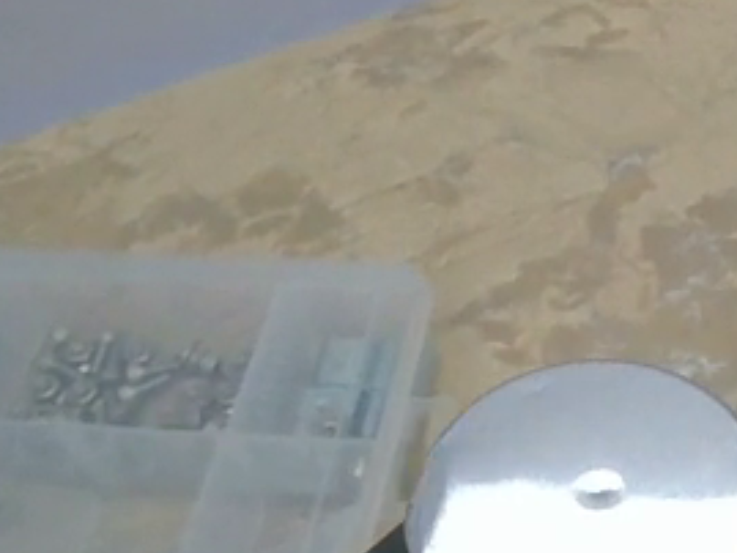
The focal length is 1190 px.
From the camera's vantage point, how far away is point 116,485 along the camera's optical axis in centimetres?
37.4

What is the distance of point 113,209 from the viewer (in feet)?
1.68

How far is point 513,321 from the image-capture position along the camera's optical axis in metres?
0.43

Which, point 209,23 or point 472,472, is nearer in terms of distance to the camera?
point 472,472

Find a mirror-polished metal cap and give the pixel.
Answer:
(593, 505)

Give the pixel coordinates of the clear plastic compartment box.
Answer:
[80, 450]

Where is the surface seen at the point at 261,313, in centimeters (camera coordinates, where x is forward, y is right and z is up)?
(40.1, -3.2, -1.2)

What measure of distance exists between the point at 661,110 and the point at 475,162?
0.260 feet

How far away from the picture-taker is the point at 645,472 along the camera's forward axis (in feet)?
0.34

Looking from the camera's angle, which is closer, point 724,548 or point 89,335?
point 724,548

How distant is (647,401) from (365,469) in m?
0.25

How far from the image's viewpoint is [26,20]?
530 millimetres

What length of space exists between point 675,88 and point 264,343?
0.21 m

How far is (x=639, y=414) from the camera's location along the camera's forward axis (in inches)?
4.31

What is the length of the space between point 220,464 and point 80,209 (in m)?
0.18

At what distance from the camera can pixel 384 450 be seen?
0.36 meters

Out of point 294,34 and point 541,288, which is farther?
point 294,34

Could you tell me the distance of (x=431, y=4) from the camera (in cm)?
55.5

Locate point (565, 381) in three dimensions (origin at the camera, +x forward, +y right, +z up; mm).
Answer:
(115, 19, -10)
